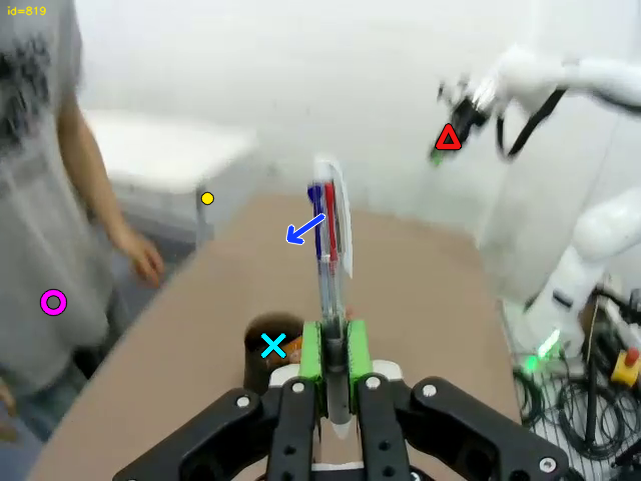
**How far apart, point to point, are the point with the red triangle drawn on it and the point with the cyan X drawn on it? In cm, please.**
55.1

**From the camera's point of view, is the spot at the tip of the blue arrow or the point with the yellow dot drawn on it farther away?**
point with the yellow dot drawn on it

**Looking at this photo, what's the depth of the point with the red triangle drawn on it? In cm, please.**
70.2

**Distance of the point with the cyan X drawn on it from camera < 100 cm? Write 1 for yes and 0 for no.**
1

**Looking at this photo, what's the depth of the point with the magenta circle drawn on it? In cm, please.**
43.6

